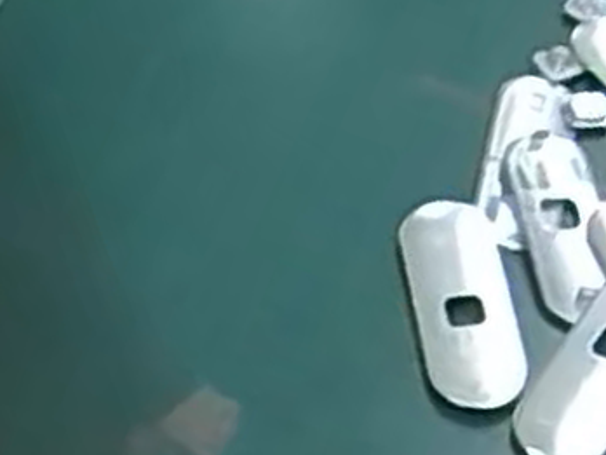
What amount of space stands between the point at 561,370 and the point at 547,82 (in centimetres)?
7.9

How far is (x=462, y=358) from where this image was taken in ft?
0.877

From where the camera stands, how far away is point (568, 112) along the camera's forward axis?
31.0 centimetres

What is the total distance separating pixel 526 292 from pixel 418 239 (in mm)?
25

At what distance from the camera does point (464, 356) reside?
267 millimetres

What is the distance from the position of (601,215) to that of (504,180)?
0.022 m

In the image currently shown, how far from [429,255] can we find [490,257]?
1.3 cm

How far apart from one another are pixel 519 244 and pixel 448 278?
0.021 metres

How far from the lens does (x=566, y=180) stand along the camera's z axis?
29.7 centimetres

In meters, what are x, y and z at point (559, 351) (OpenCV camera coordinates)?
(0.050, 0.024, 0.268)

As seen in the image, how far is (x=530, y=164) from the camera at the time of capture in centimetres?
29.8

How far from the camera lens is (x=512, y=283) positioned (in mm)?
283

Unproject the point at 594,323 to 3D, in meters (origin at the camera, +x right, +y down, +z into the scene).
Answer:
(0.057, 0.019, 0.269)

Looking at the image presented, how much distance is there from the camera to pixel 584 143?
1.007 ft

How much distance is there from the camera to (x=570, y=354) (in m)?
0.267

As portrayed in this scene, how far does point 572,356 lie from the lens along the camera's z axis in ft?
0.874

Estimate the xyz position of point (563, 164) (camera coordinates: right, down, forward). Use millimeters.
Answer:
(57, -14, 300)
